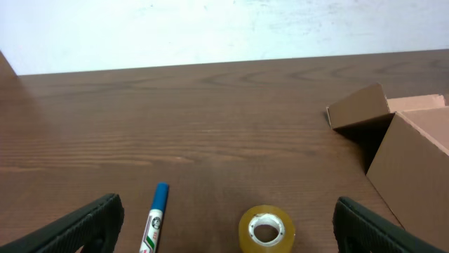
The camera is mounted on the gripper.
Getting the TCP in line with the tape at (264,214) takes 4 centimetres right and 12 centimetres down.
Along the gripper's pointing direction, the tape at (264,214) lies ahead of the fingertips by 10 centimetres.
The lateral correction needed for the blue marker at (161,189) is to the left.
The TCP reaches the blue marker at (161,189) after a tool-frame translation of 8 centimetres left, 12 centimetres down and 15 centimetres forward.
